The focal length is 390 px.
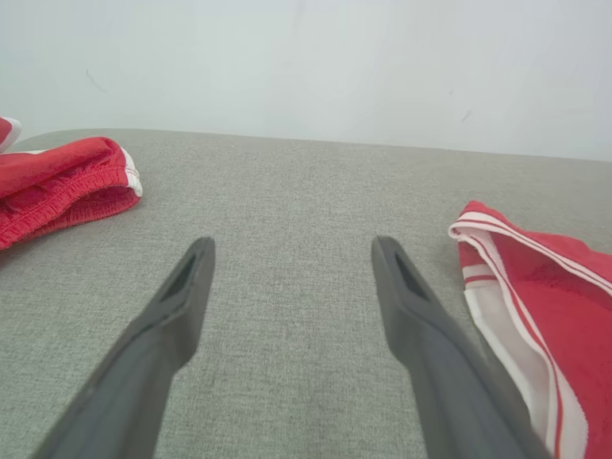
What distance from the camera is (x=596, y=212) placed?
1.104 feet

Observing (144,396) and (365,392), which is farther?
(365,392)

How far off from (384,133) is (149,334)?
589mm

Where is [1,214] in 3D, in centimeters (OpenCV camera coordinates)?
(-20.0, -1.0, 23.9)

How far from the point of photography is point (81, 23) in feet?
1.745

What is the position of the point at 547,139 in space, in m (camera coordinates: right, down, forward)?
(0.379, -0.142, 0.623)

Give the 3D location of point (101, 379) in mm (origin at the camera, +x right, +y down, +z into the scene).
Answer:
(-36, 26, 64)

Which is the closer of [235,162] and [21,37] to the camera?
[235,162]

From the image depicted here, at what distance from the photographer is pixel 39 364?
18.5 centimetres

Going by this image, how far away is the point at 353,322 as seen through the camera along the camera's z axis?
0.217 metres

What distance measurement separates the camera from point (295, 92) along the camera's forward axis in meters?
0.584

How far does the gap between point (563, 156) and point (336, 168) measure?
1.540ft

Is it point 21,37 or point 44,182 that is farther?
point 21,37

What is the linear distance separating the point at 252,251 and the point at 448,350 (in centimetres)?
19.6

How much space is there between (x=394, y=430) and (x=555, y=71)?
60.3 cm

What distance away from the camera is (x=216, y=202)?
0.304 meters

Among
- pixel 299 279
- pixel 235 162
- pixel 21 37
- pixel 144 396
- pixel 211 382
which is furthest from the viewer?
pixel 21 37

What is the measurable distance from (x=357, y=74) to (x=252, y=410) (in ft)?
1.686

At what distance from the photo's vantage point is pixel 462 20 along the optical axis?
0.539 metres

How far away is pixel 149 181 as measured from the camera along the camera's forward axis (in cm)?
33.0

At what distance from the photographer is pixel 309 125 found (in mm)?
609

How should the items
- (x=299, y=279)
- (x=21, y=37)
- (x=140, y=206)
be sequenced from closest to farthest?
(x=299, y=279) < (x=140, y=206) < (x=21, y=37)

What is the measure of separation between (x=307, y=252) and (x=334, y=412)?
0.109m
